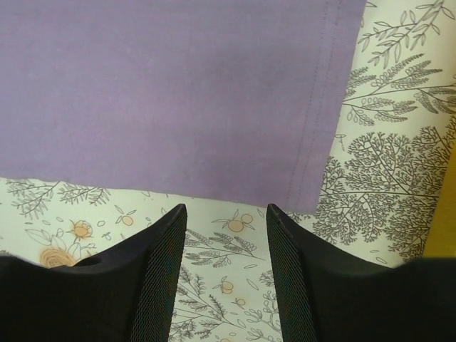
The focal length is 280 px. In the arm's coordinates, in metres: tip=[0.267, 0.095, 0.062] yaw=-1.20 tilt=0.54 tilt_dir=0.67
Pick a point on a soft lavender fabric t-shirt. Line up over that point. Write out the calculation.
Soft lavender fabric t-shirt: at (209, 99)
Spot straight below the gripper: (239, 177)
Offset right in the image ≈ -0.019 m
Offset up in the image ≈ 0.053 m
Image right, in the arm's axes = (cos(yaw), sin(yaw)) = (cos(-1.20), sin(-1.20)) = (0.362, -0.932)
Image up, in the arm's axes = (-sin(yaw), cos(yaw)) = (0.932, 0.362)
Move = offset right × image right + offset up × image up = -0.019 × (0.362, -0.932) + 0.053 × (0.932, 0.362) = (0.043, 0.037) m
New position = tip + move = (0.267, 0.095) + (0.043, 0.037) = (0.310, 0.132) m
Length of the move = √(0.043² + 0.037²) = 0.057 m
Lined up already (within 0.02 m)? 0.057 ≥ 0.02, so no
